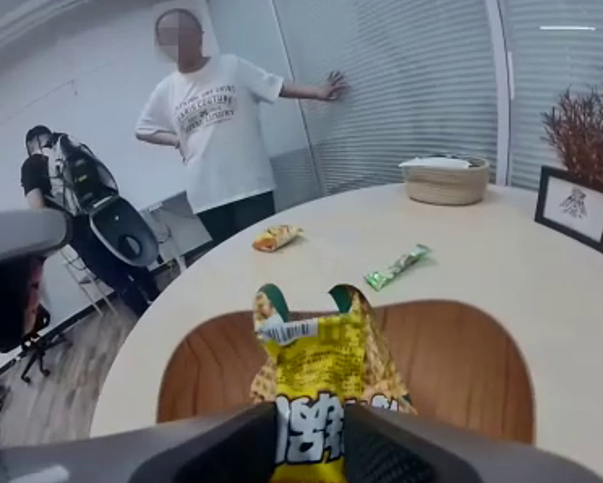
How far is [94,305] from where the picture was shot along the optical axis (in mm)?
2043

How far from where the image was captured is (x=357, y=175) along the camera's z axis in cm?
123.4

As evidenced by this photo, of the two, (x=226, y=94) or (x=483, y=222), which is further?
(x=226, y=94)

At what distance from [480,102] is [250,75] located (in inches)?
36.37

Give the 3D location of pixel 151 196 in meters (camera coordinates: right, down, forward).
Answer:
(-1.424, -0.462, 2.180)

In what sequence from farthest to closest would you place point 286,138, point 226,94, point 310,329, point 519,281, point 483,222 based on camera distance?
1. point 286,138
2. point 226,94
3. point 483,222
4. point 519,281
5. point 310,329

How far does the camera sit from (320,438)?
8.3 cm

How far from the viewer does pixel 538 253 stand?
28.5 cm

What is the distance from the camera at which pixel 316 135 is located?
1.382 meters

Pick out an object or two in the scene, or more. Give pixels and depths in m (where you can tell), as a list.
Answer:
- bowl (444, 185): 0.498 m
- packet (321, 362)

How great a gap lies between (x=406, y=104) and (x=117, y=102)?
7.966 feet

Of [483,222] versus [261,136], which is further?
[261,136]

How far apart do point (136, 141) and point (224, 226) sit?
1677mm

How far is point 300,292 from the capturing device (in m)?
0.353

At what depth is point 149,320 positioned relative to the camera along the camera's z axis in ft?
1.293

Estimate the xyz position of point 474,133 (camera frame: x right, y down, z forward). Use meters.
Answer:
(0.519, -0.351, 0.647)

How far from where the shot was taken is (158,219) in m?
2.139

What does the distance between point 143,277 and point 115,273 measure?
391 millimetres
